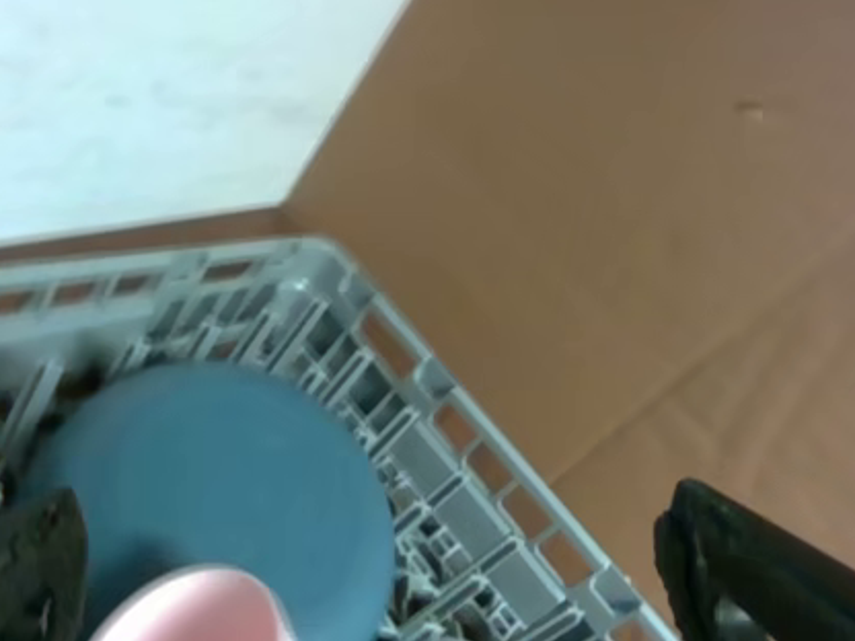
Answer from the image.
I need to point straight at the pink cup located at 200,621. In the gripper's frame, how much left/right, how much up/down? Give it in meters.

left 0.062 m, down 0.147 m

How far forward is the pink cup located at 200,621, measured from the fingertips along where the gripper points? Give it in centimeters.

about 10.7 cm

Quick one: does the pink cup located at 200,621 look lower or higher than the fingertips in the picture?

lower

